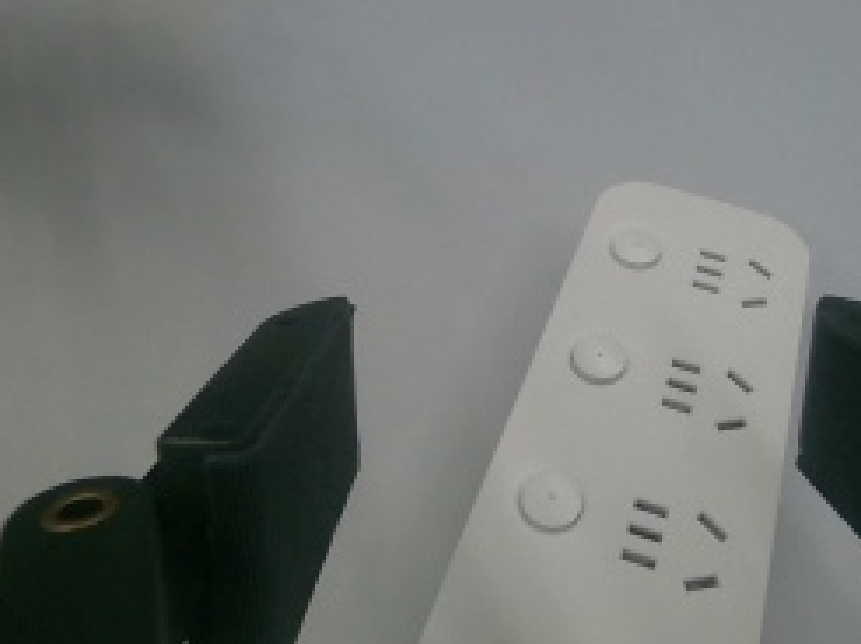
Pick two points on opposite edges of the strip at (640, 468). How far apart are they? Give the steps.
Physical span: about 6.8 cm
Edges: (499, 448), (779, 488)
Apparent span = sqrt((779 - 499)^2 + (488 - 448)^2) = 283 px
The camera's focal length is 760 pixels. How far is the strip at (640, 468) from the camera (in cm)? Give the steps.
Distance from the camera = focal length * physical span / apparent span = 760 * 6.8 / 283 = 18.3 cm
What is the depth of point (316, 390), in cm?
8.4
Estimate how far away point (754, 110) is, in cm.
33.1
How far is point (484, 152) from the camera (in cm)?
30.1
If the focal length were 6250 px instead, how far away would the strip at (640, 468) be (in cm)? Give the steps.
Distance from the camera = focal length * physical span / apparent span = 6250 * 6.8 / 283 = 150.2 cm
